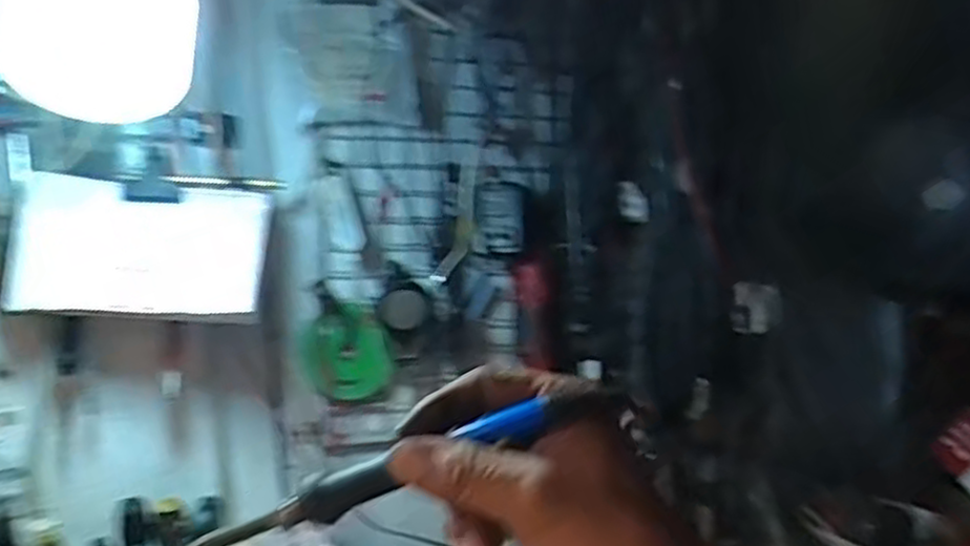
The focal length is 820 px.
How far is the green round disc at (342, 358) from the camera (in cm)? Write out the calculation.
Opposite edges: (348, 303), (348, 402)
Actual size ≈ 10.4 cm
Apparent size = 402 - 303 = 99 px
Distance from the camera = focal length × actual size / apparent size = 820 × 10.4 / 99 = 86.1 cm
